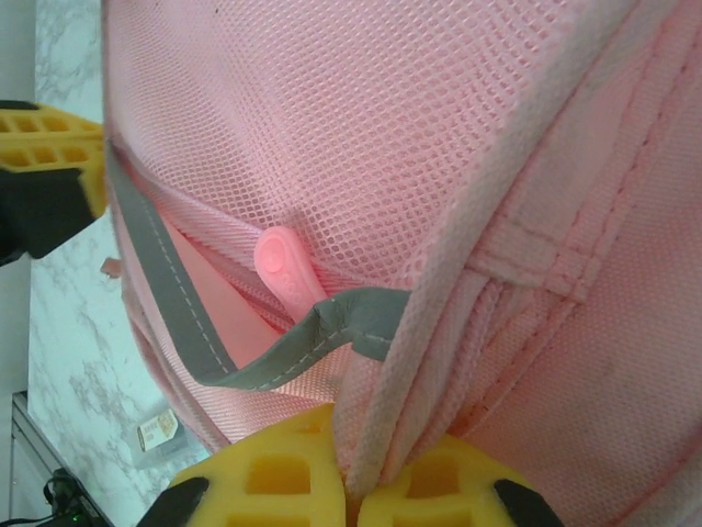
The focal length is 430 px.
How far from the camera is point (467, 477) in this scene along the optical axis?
0.06m

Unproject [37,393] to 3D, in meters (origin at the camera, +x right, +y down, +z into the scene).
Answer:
(-0.457, 0.188, 0.614)

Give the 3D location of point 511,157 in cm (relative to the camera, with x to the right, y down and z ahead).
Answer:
(2.3, -1.6, 6.3)

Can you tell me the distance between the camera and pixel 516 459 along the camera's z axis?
0.09m

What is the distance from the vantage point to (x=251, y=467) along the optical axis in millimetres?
68

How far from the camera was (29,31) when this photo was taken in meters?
0.58

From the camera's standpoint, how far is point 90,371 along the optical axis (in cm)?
48.9

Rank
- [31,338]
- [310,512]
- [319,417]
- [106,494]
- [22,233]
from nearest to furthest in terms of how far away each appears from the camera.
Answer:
[310,512] → [319,417] → [22,233] → [106,494] → [31,338]

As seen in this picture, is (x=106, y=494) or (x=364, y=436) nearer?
(x=364, y=436)

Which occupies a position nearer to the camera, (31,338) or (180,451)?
(180,451)

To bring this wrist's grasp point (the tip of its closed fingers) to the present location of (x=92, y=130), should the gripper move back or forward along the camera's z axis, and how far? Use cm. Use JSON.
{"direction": "forward", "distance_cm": 10.0}

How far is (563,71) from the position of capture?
6.2 cm

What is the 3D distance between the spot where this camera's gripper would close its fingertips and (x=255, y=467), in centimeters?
3.0

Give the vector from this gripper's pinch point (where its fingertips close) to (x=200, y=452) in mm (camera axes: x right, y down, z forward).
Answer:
(-127, 121, 258)

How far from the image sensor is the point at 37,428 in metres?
0.62

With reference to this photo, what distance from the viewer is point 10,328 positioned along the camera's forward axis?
63.7cm

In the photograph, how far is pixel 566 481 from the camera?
8.9cm

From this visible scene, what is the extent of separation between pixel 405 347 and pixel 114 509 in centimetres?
54.4

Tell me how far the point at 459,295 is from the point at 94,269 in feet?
1.66

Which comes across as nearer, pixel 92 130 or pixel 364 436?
pixel 364 436

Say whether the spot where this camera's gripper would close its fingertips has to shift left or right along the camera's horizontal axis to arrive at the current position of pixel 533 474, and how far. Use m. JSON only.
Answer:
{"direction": "right", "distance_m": 0.038}

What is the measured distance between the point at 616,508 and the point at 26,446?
81.8 cm

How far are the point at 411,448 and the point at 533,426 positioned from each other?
0.107ft

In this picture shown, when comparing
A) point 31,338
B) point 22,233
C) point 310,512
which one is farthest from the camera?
point 31,338

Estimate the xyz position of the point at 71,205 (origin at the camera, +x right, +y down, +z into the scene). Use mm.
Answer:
(-114, -23, 172)

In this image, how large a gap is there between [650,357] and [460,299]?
4.4 cm
